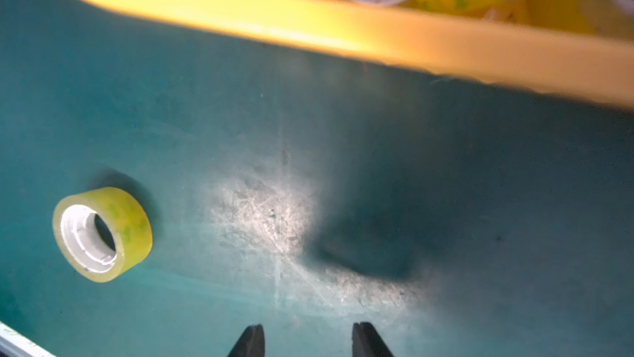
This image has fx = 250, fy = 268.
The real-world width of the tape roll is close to 4.5 centimeters.
